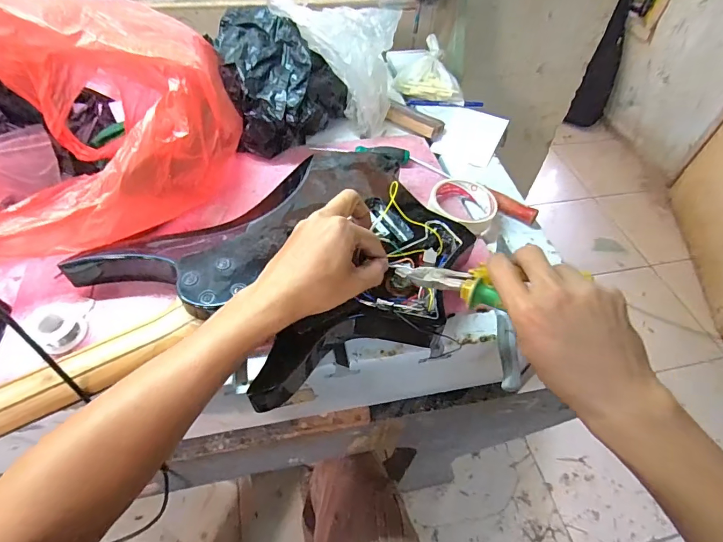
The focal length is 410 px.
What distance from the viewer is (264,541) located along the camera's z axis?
3.294ft

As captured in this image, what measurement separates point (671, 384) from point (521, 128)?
0.90 metres

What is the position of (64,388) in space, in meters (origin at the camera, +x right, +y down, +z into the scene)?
(-0.265, 0.105, 0.363)

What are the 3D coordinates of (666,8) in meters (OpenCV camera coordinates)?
(1.252, -1.078, 1.675)

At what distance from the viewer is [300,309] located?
33.6 cm

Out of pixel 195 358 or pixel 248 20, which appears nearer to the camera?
pixel 195 358

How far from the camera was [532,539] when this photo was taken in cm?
100.9

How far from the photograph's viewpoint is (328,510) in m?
0.60

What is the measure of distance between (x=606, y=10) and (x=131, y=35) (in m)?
1.19

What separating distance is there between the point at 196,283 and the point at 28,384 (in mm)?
163

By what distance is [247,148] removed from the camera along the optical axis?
60.5 cm

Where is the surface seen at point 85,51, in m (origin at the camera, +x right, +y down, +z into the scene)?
(-0.269, -0.214, 0.397)

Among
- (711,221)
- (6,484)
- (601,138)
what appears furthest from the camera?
(601,138)

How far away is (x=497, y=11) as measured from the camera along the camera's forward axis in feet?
3.44

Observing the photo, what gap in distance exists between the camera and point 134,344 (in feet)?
1.31

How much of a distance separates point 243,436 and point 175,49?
0.46 metres

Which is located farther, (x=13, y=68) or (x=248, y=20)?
(x=248, y=20)

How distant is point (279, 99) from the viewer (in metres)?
0.54

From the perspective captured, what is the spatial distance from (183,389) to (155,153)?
26.0cm

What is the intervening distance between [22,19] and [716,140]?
1.99m

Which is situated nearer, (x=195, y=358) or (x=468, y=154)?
(x=195, y=358)

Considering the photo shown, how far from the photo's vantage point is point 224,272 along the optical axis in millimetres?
414

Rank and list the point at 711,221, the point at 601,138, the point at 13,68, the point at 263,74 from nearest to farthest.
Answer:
the point at 13,68
the point at 263,74
the point at 711,221
the point at 601,138
